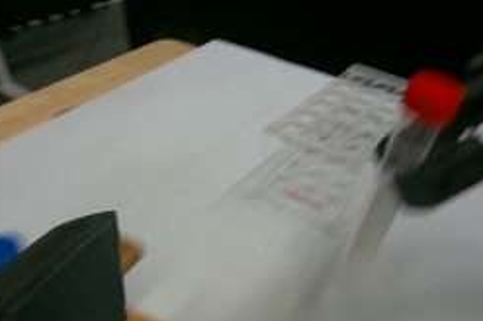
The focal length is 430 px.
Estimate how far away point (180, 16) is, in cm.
144.8
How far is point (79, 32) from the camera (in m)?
2.12
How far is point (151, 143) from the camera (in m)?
0.42
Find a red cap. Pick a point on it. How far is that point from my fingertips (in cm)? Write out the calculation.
Where the fingertips would meet: pixel (311, 244), depth ≈ 11.4 cm
Red cap: pixel (435, 92), depth ≈ 15.8 cm
Ahead = object depth - fingertip depth = 15.8 - 11.4 = 4.4 cm
Right of the fingertips ≈ 5.0 cm
Down from the fingertips ≈ -5.3 cm
Straight-line distance = √(ahead² + right² + down²) = √(4.4² + 5.0² + (-5.3)²) = 8.5 cm
